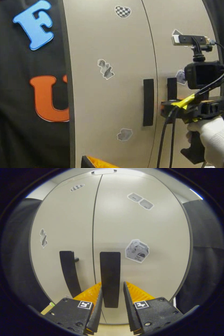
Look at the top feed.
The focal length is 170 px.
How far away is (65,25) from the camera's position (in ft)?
1.544

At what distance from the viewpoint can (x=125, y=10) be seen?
487 mm

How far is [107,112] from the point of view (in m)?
0.501

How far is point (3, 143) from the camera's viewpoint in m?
0.869

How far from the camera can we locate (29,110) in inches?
35.08

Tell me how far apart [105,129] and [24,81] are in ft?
2.110

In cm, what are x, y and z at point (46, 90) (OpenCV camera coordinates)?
(-35.9, 3.9, 89.6)

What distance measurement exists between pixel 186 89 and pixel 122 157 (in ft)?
1.037

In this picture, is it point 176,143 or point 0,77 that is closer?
point 176,143

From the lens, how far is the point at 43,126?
0.904 meters

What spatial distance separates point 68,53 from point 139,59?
0.208 metres

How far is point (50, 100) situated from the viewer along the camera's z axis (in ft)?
2.952

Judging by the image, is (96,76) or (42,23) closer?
(96,76)

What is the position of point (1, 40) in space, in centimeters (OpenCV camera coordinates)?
(-64.5, -31.5, 84.4)

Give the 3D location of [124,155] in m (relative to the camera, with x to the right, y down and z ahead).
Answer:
(0.061, 0.259, 0.522)

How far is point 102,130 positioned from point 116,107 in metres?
0.088

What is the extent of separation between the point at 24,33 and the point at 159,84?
837 millimetres

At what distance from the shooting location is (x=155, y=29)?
1.630ft

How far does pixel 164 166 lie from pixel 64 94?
2.146 ft

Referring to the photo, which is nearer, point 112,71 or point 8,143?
point 112,71

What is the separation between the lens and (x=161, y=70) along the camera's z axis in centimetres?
50.4
